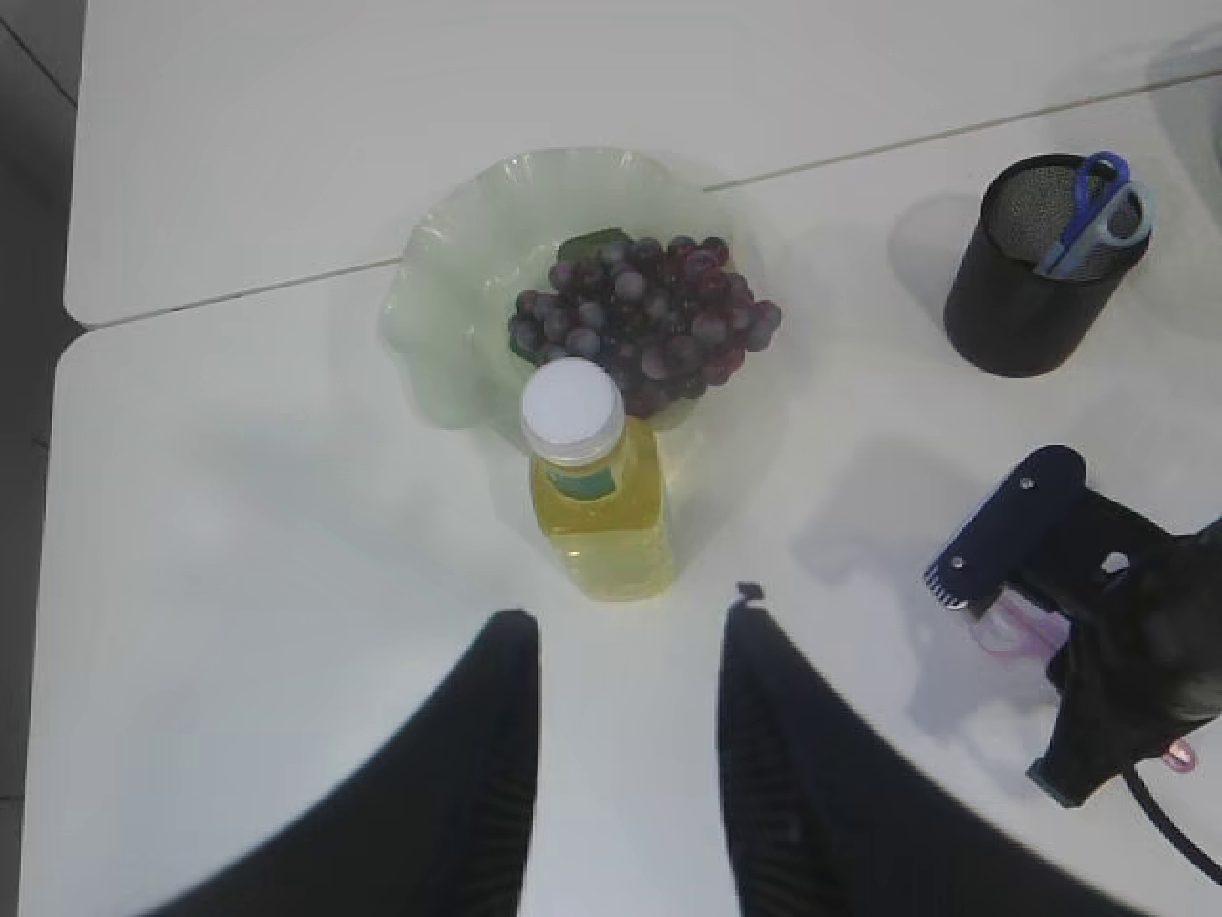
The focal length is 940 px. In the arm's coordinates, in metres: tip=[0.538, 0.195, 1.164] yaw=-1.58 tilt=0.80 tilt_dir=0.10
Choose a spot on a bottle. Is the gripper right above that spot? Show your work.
Bottle: pixel (596, 472)
Going straight down, the gripper lands at: (704, 822)
Gap right in the picture ≈ -0.037 m
Gap up in the picture ≈ 0.128 m
Picture right, in the arm's axes = (cos(yaw), sin(yaw)) = (cos(-1.58), sin(-1.58)) = (-0.009, -1.000)
Picture up, in the arm's axes = (-sin(yaw), cos(yaw)) = (1.000, -0.009)
Move = gap right × picture right + gap up × picture up = -0.037 × (-0.009, -1.000) + 0.128 × (1.000, -0.009) = (0.128, 0.036) m
Target = tip + move = (0.538, 0.195) + (0.128, 0.036) = (0.666, 0.231) m
Distance to move = √(0.128² + 0.036²) = 0.133 m
Lined up (within 0.02 m)? 0.133 ≥ 0.02, so no
